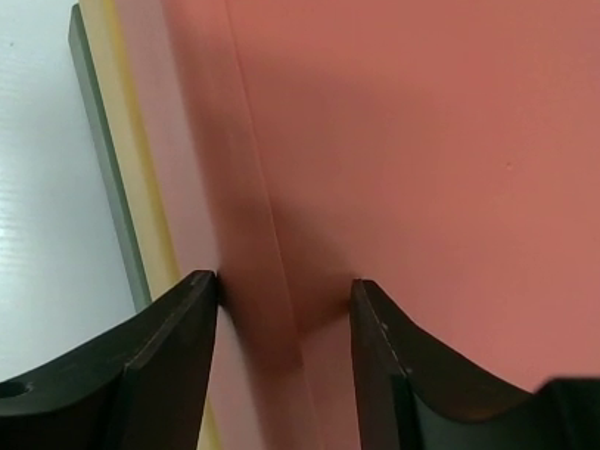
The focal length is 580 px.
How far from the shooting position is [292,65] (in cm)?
14.6

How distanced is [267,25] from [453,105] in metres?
0.059

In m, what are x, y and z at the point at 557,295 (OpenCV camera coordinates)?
(0.084, 0.023, 0.186)

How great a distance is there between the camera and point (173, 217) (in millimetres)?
183

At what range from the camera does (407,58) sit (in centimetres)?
15.9

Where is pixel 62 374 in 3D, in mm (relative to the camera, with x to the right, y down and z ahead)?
(-34, 21, 83)

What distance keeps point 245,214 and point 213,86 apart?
0.031 m

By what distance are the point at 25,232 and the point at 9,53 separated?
0.095 m

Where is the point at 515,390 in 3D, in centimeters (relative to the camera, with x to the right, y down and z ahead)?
(2.8, 2.2, 7.6)

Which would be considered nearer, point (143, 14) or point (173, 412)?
point (173, 412)

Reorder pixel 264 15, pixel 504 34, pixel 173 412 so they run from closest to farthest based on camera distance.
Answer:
pixel 173 412 → pixel 264 15 → pixel 504 34

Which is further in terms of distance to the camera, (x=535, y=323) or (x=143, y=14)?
(x=535, y=323)

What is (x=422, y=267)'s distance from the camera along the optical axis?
0.540 ft

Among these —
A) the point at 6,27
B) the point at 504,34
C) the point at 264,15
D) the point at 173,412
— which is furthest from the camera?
the point at 6,27

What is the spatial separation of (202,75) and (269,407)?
0.274ft

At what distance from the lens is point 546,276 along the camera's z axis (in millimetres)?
183

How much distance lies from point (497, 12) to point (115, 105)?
14.0 centimetres

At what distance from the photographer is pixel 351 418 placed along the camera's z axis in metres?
0.158

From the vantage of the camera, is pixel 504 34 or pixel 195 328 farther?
pixel 504 34

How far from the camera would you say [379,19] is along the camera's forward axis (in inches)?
6.12

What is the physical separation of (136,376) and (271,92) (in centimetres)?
8.5

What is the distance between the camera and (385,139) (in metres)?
0.158

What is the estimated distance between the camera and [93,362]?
0.288 feet
